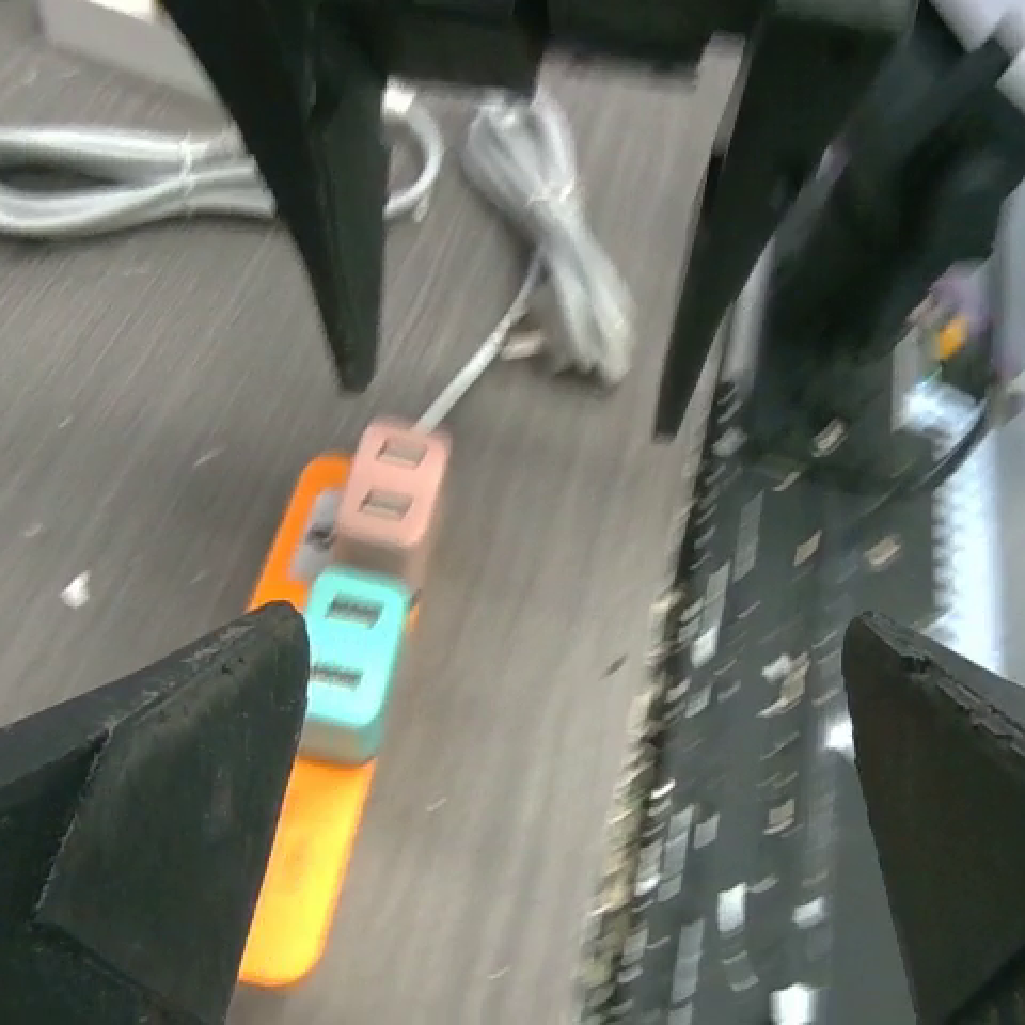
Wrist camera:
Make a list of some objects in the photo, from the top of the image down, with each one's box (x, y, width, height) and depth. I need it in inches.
coiled white cable: [461, 92, 173, 292]; 16.8 in
pink block: [333, 419, 115, 175]; 10.1 in
orange tray: [239, 453, 135, 536]; 9.9 in
teal block: [301, 566, 111, 198]; 9.2 in

